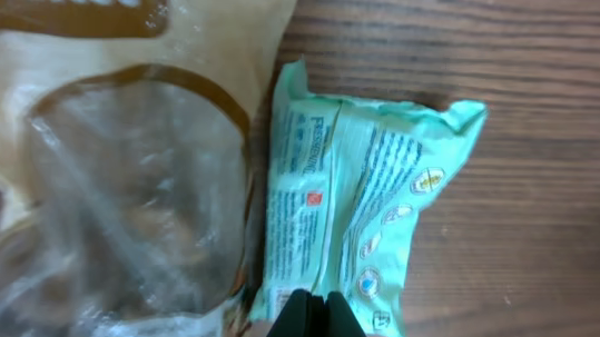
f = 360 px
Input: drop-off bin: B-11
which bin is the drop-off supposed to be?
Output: the drop-off bin is B-11.
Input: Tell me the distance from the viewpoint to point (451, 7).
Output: Around 0.135m.
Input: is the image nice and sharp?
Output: no, it's pretty blurry, and most of the small print is hard to read.
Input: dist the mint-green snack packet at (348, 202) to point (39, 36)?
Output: roughly 0.099m
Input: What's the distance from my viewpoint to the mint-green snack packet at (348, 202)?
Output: It's 0.125m away.
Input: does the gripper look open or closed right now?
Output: it looks closed, since the two dark tips at the bottom edge are right up against each other.
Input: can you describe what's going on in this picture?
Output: two packages are lying on a brown wood-grain surface. on the left is a tan one with a clear, shiny window, and next to it is a crumpled mint-green packet with small print on it. the dark tips of a gripper poke in at the bottom edge.
